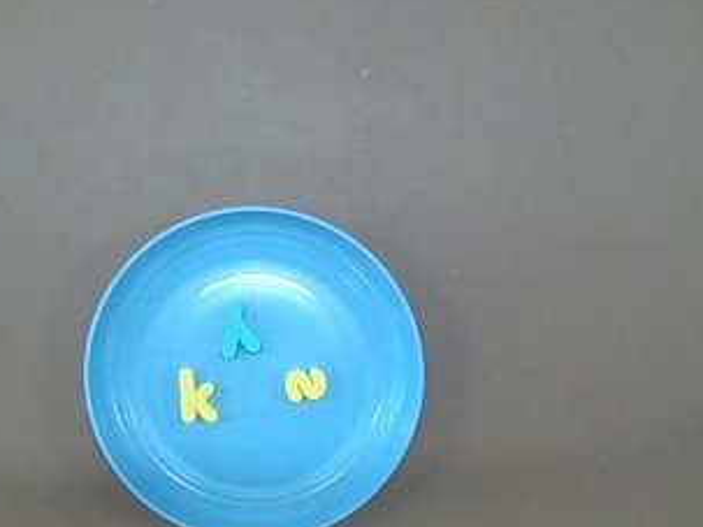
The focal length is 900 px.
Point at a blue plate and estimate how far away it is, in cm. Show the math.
Location: (251, 351)
Edges: (84, 374), (423, 374)
Span in pixels = 423 - 84 = 339 px
True span ≈ 19.8 cm
Distance = focal length * true span / span in pixels = 900 * 19.8 / 339 = 52.6 cm
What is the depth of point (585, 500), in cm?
56.0
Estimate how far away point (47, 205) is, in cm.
53.8
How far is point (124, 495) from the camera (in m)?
0.556
